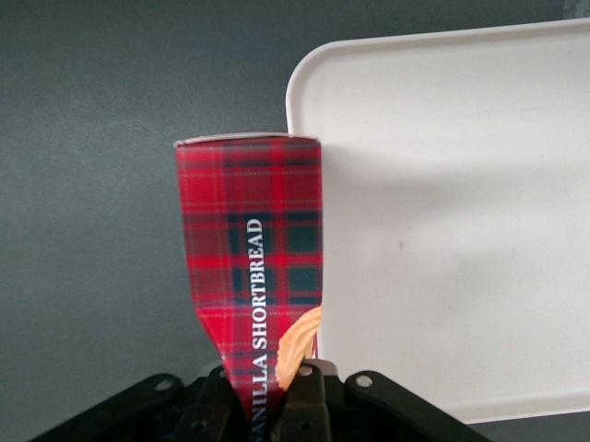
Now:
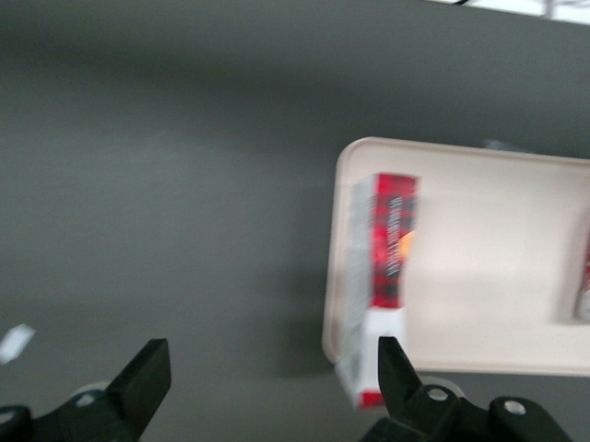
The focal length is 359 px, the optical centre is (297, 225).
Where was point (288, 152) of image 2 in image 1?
[197, 97]
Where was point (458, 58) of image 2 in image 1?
out of view
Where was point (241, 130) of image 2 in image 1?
[103, 72]
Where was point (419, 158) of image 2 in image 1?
[446, 62]
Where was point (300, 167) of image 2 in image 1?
[226, 120]
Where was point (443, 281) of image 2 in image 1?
[511, 274]
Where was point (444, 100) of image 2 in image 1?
out of view
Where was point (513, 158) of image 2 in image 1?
out of view
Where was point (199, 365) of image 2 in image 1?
out of view
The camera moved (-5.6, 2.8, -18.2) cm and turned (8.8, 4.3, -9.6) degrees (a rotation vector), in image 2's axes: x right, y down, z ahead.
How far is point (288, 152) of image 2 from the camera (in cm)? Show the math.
Match in image 1: (197, 97)
Lens distortion: small
With the camera's turn undone = (197, 97) rotated by (-8.8, -4.3, 9.6) degrees = (191, 138)
Shift in x = 191 − 288 = -97 px
Pixels from centre = 191 − 297 = -106 px
Depth = (focal length × move right − pixels from centre × move ahead) / shift = (359 × (-5.6) − (-106) × (-18.2)) / (-97) = (-2010.4 − 1929.2) / (-97) = -3939.6 / (-97) = 40.6 cm
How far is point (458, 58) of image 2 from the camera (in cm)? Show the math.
Match in image 1: out of view, so can't triangulate
Estimated depth ≈ 42.4 cm
